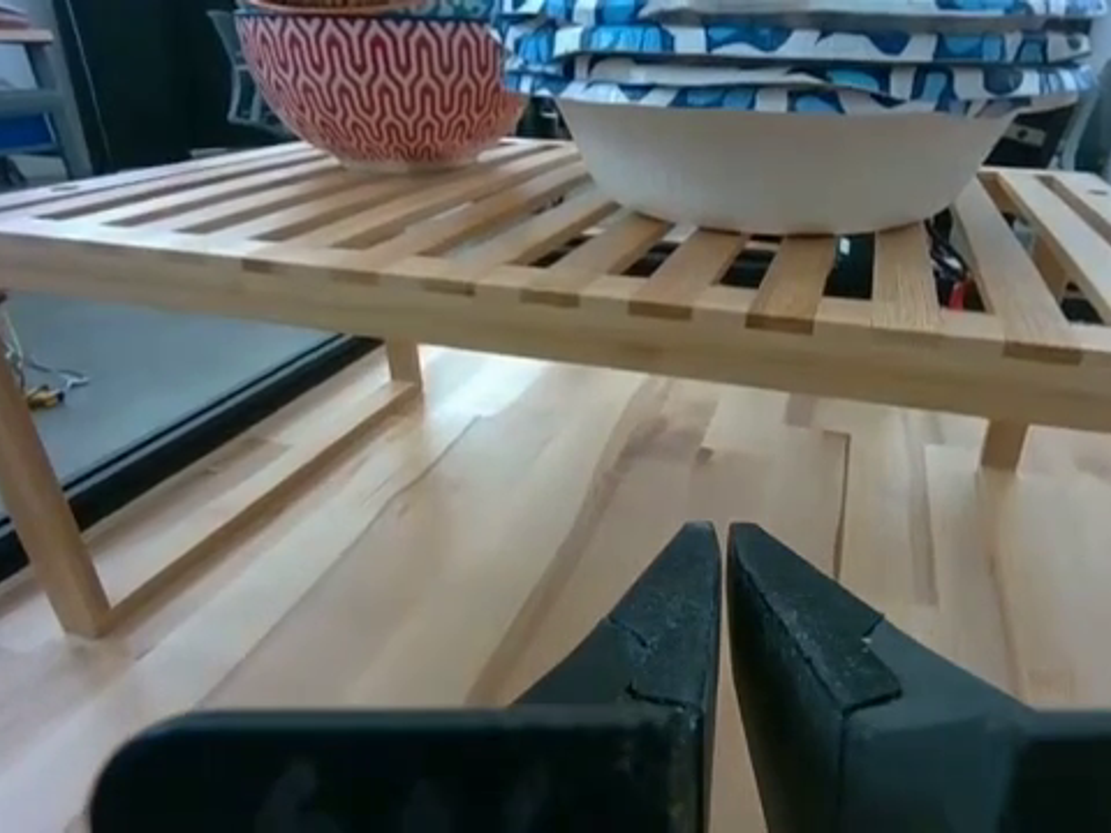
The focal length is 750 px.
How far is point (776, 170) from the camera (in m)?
0.20
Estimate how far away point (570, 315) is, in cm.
17.9
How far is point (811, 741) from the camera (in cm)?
6.6
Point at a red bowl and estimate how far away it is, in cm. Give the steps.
Position in the image: (383, 89)
Edges: (260, 88), (517, 96)
Size in the image = √((517 − 260)² + (96 − 88)²) = 257 px
Real size ≈ 9.8 cm
Distance = focal length × real size ÷ size in the image = 750 × 9.8 ÷ 257 = 28.6 cm
